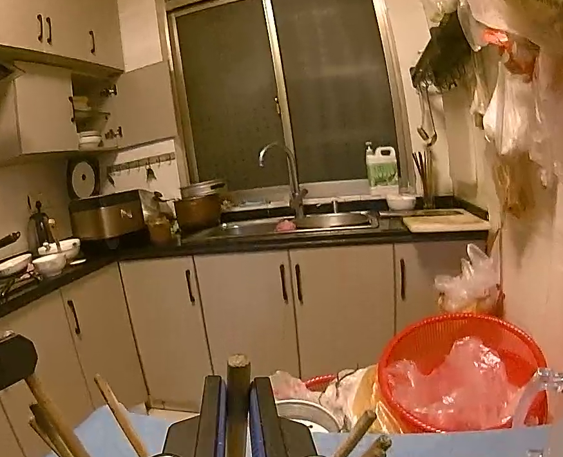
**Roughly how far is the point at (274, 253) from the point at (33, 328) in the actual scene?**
~0.87m

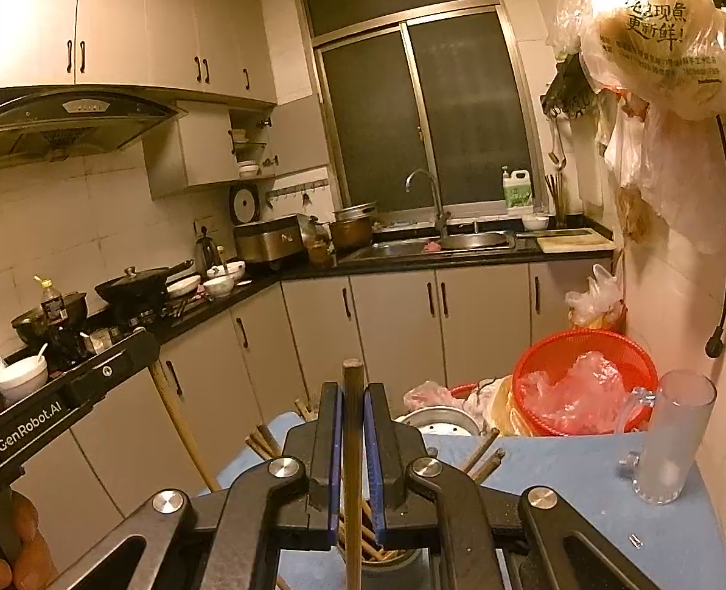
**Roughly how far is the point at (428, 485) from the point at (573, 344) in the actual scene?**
~0.90m

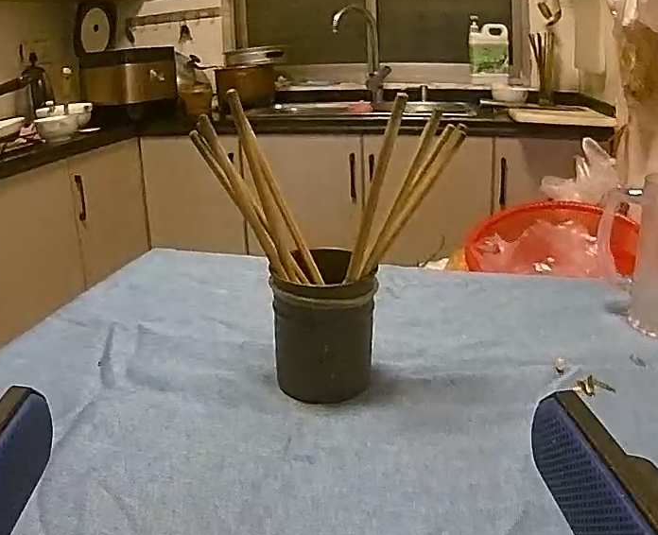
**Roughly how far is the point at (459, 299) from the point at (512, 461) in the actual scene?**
~0.27m

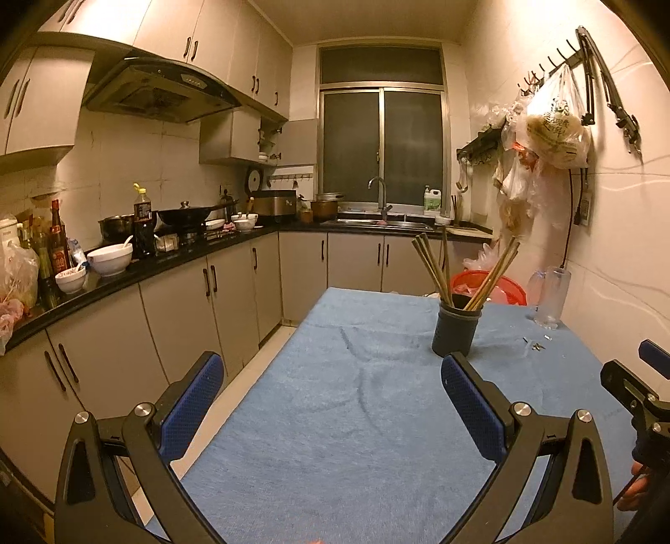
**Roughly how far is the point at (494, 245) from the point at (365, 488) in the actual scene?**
~1.56m

